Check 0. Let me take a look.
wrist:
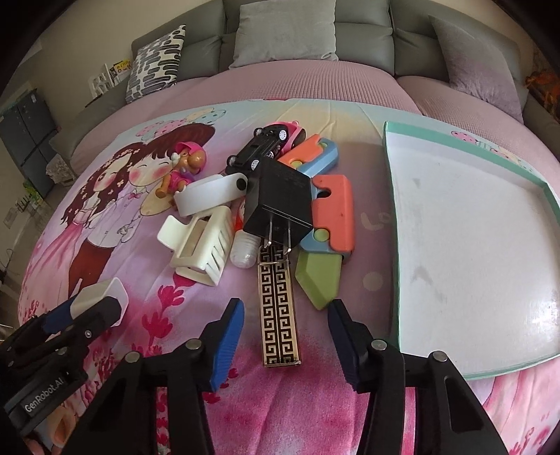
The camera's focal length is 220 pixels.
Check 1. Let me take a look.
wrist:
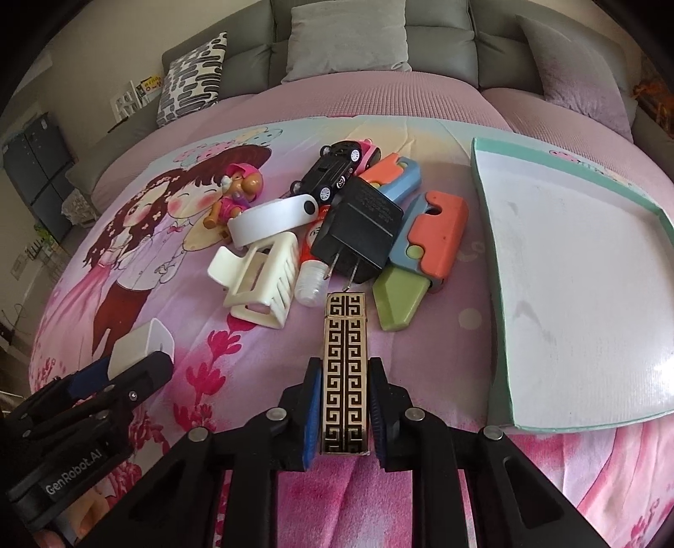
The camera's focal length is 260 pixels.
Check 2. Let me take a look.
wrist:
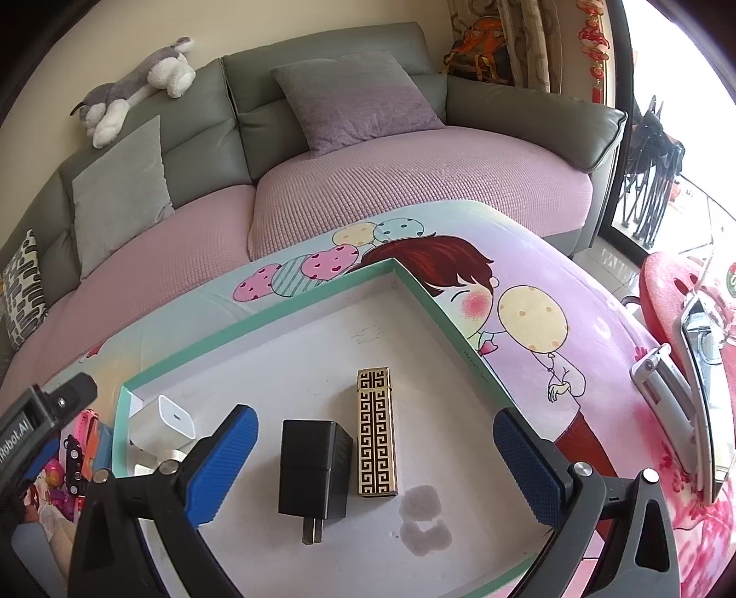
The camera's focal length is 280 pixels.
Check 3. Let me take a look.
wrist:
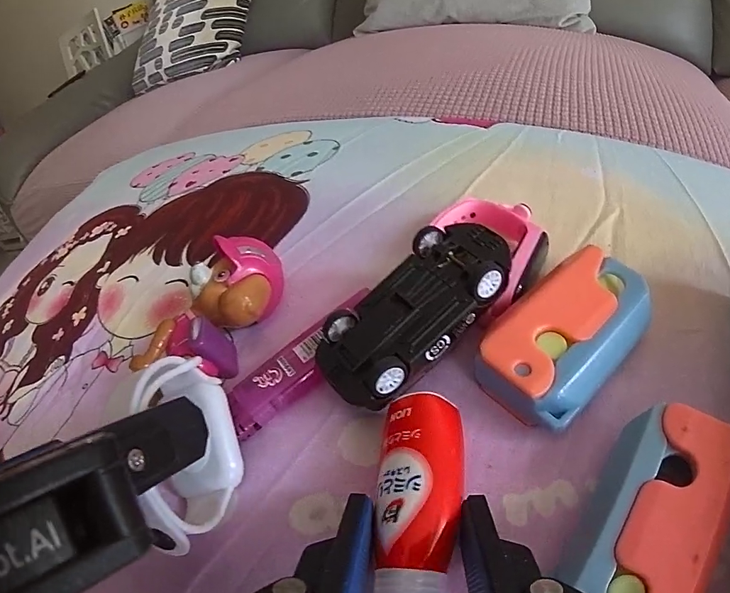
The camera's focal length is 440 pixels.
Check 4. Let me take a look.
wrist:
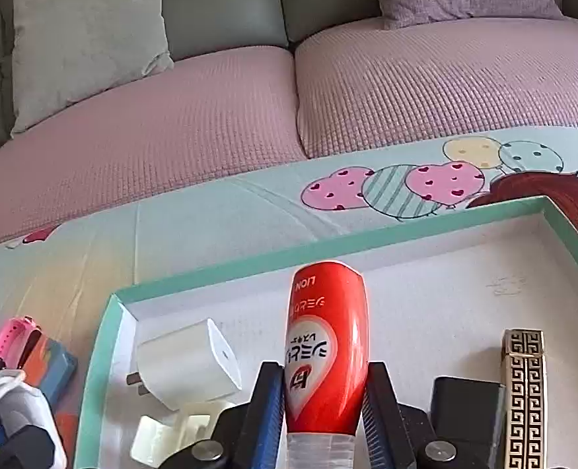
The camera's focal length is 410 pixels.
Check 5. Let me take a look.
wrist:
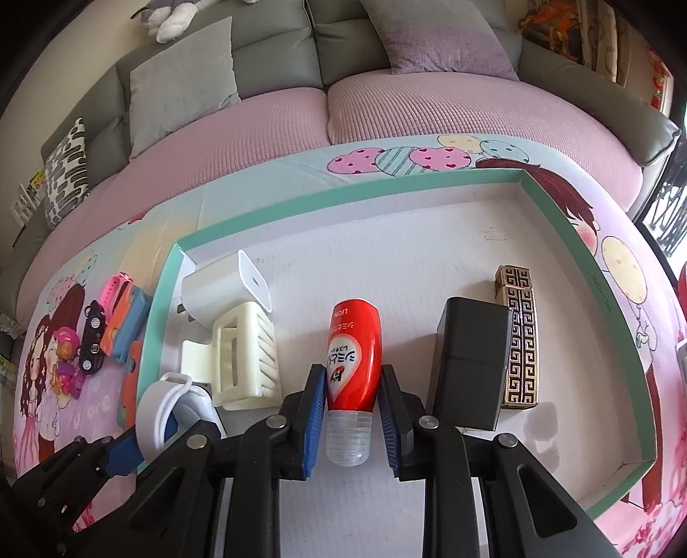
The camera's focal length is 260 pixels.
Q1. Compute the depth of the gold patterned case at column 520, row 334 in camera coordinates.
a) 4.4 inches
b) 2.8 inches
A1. a

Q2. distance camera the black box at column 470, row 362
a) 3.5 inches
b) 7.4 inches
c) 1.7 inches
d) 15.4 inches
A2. a

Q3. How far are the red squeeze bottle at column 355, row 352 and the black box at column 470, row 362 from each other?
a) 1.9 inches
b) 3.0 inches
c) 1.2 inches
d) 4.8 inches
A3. a

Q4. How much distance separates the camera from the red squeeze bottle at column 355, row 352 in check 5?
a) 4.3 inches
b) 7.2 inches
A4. a

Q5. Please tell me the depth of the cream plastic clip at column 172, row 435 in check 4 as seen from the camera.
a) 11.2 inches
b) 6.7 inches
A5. b

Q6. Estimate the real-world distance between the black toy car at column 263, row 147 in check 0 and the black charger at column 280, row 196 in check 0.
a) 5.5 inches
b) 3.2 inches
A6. b

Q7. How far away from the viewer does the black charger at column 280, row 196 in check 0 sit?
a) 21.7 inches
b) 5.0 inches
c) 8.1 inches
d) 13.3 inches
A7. b

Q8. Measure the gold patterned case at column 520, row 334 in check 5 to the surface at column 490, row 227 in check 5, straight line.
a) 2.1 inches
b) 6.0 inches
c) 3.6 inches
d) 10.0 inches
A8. c

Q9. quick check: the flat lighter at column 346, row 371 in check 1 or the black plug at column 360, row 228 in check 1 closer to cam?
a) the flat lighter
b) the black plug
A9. a

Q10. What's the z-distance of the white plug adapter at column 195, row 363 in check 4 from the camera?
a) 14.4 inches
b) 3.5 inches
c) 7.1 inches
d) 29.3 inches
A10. c

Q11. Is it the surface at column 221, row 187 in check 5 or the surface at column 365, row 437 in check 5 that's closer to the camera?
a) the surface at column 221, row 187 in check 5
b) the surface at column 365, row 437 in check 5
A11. b

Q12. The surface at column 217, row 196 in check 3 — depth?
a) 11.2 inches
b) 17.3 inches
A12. a

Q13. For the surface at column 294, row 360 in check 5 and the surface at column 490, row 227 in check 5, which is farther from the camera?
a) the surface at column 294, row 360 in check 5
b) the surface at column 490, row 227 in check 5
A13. b

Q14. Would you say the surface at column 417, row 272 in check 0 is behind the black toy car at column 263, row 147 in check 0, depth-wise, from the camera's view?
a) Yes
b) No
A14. b

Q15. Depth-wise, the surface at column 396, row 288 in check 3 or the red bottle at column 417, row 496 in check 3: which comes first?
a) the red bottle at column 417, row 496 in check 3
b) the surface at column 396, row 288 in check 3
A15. a

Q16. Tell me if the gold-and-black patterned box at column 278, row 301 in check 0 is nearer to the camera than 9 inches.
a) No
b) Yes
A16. b

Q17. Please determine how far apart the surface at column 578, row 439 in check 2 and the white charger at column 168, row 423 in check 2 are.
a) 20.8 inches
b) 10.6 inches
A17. b

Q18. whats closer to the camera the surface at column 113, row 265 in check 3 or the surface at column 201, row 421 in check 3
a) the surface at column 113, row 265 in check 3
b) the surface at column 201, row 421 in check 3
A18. b

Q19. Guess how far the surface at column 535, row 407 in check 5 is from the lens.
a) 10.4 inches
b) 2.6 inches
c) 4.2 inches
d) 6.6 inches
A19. c

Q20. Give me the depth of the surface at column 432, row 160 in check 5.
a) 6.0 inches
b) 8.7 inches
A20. b

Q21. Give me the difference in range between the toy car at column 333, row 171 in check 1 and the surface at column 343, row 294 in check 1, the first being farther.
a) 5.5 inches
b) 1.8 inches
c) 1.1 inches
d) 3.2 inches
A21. b

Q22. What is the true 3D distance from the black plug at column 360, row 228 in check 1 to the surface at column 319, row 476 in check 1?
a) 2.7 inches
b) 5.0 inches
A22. b

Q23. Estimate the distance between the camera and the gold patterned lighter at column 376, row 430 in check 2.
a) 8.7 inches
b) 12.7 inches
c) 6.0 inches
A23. c

